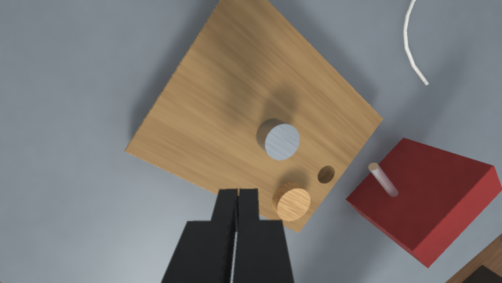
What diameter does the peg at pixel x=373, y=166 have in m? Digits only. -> 0.009
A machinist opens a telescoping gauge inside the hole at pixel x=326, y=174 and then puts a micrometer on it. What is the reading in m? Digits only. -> 0.019
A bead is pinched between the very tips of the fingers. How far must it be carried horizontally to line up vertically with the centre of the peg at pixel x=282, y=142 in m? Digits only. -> 0.050
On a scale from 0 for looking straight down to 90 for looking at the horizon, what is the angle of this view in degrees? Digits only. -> 25
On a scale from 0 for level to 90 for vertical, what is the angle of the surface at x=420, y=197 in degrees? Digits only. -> 90
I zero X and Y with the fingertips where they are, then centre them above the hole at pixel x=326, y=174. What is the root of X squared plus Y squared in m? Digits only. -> 0.100
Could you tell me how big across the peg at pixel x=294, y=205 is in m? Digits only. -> 0.033
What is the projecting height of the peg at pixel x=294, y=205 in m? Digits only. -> 0.012
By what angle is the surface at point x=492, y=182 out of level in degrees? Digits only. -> 0
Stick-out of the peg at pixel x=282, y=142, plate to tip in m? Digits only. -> 0.020
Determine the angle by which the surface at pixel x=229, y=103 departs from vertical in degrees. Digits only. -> 90
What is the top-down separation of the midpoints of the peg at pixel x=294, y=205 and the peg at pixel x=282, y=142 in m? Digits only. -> 0.066
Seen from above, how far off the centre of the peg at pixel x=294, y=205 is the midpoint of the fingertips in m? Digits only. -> 0.068
